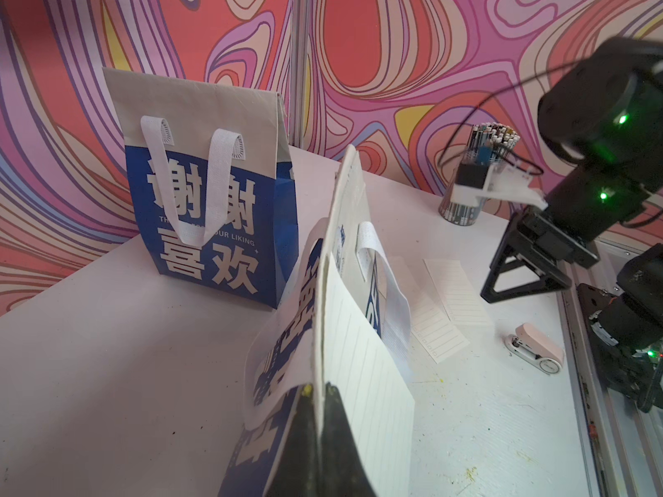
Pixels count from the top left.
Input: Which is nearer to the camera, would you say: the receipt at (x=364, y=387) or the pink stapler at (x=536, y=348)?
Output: The receipt is closer to the camera.
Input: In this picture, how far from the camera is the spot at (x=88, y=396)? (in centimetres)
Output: Looks like 30.0 cm.
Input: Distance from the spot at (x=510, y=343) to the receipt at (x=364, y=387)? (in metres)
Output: About 0.390 m, straight-line.
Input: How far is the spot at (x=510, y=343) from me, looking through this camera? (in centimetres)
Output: I'd estimate 42.4 cm.
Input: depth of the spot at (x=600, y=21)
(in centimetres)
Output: Roughly 50.4 cm.
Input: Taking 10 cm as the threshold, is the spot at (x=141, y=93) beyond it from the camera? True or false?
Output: true
